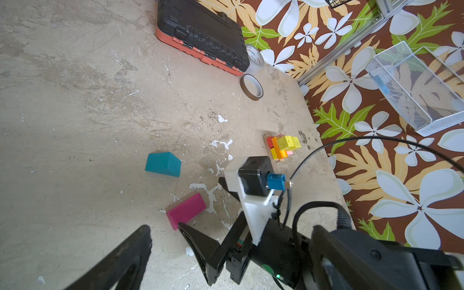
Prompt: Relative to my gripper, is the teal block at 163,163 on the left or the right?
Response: The answer is left.

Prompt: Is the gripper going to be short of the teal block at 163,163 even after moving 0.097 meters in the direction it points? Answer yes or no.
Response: Yes.

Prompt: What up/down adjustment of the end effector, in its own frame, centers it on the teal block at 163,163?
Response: It's 0.061 meters down in the gripper's frame.

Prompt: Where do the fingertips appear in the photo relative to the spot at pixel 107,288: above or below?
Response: The fingertips appear above the spot at pixel 107,288 in the photo.

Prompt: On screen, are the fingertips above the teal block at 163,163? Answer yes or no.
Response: No.

